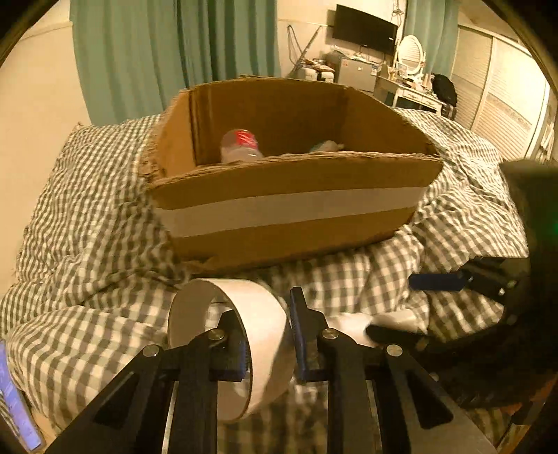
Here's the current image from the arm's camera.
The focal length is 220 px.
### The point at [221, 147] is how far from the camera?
About 31.7 cm

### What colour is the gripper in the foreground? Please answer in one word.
Black

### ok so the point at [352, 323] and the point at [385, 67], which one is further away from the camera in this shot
The point at [385, 67]

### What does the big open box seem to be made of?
Brown cardboard

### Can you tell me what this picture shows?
A black robotic gripper is at a white ring-shaped roll on a checkered cloth, with an open box behind it and a room with curtains and furniture in the background.

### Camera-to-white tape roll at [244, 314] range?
About 9.1 cm

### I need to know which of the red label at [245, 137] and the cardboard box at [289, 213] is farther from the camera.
The red label

